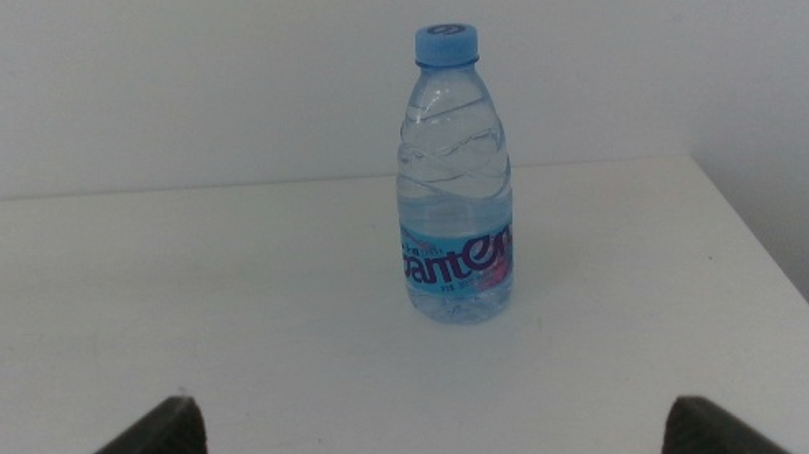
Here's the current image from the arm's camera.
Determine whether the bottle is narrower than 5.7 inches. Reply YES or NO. YES
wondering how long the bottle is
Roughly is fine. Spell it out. seven inches
